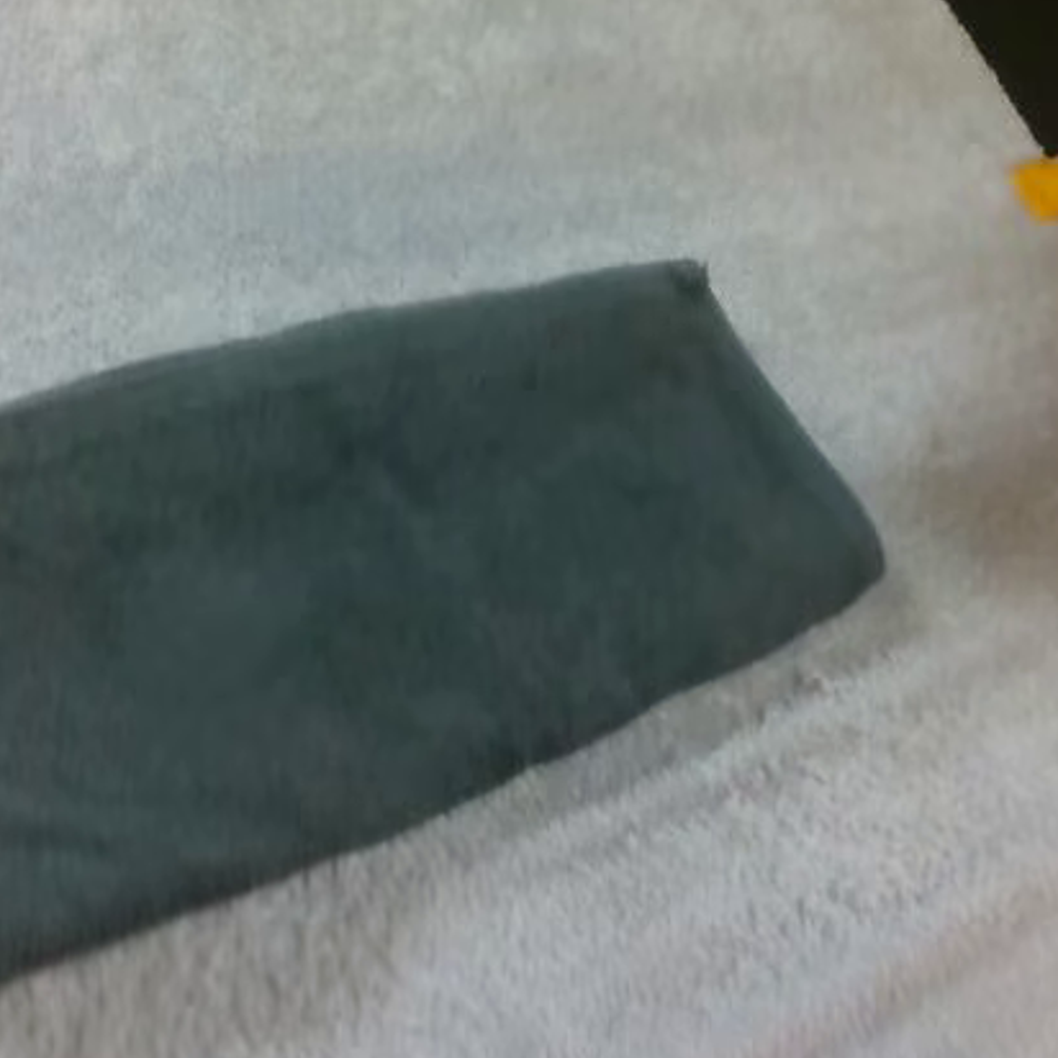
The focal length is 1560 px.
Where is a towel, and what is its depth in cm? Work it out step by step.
Pixel: (324, 594)
Opposite edges: (249, 342), (424, 817)
Size in pixels = sqrt((424 - 249)**2 + (817 - 342)**2) = 506 px
True size ~ 12.0 cm
Distance = focal length * true size / size in pixels = 1560 * 12.0 / 506 = 37.0 cm
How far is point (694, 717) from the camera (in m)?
0.40
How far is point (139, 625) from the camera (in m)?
0.33
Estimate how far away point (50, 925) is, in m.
0.30
